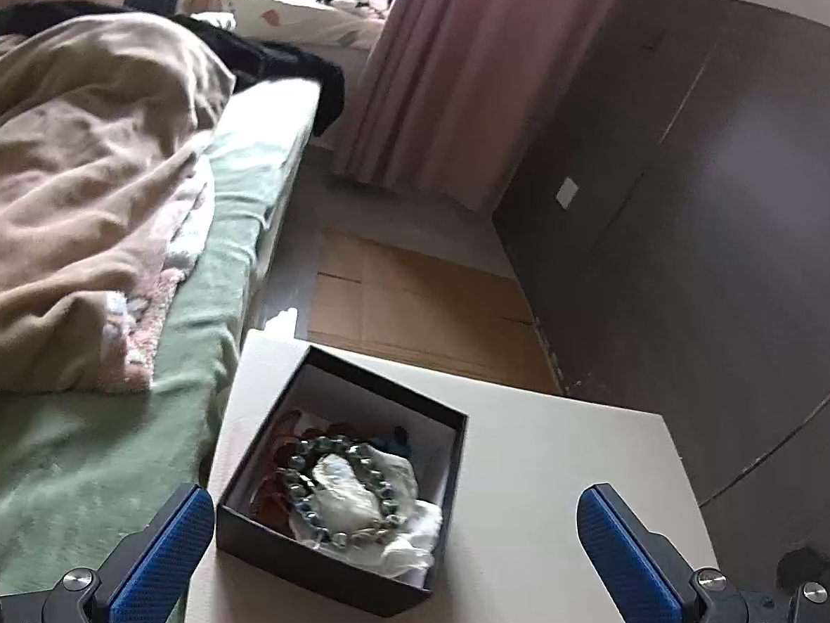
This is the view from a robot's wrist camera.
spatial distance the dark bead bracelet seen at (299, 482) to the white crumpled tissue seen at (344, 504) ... 0.029 m
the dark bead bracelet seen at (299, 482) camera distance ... 0.213 m
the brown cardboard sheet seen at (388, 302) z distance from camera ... 1.121 m
